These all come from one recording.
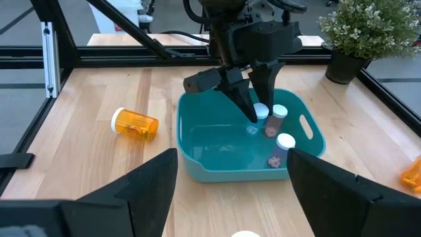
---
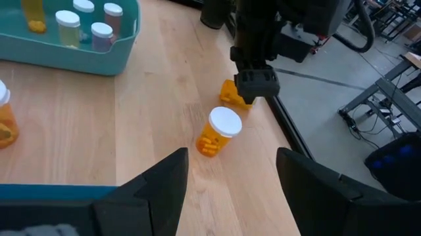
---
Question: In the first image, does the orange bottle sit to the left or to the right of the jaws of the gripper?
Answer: left

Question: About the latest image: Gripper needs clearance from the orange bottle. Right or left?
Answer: right

